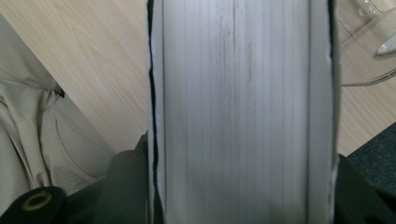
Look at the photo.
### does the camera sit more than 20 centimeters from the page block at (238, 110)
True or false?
False

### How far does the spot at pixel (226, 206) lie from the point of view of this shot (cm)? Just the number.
6.4

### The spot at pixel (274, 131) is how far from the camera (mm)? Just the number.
61

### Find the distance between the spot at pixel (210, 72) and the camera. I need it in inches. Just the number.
2.4

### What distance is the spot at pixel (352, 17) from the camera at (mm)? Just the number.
269

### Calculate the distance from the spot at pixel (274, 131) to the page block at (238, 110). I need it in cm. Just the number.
1.2

